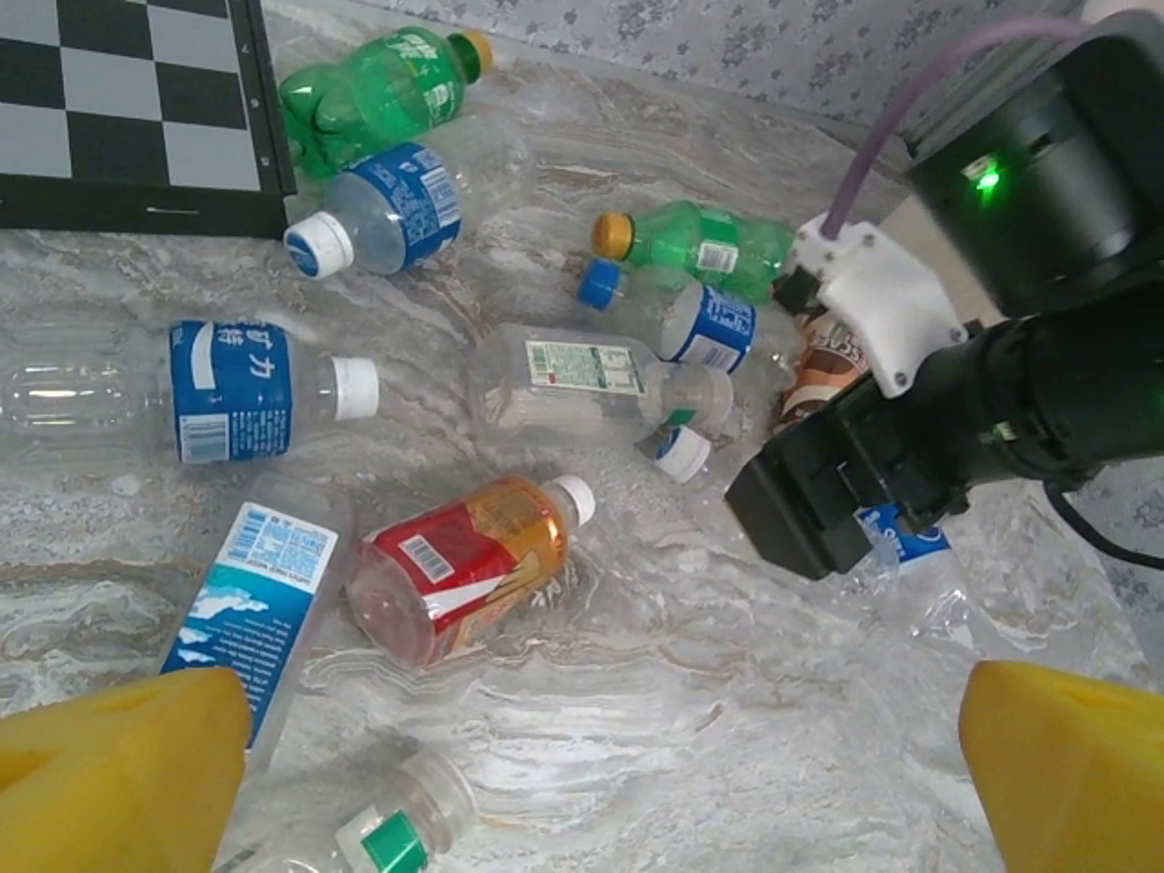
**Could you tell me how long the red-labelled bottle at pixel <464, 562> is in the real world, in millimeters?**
Roughly 129 mm

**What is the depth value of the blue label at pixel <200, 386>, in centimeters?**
Roughly 30 cm

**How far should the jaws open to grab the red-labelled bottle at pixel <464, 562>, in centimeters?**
Roughly 6 cm

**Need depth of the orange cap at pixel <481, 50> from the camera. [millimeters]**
Roughly 481 mm

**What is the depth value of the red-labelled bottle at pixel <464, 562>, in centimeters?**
Roughly 31 cm

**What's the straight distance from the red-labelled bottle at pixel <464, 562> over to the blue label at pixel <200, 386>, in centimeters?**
Roughly 13 cm

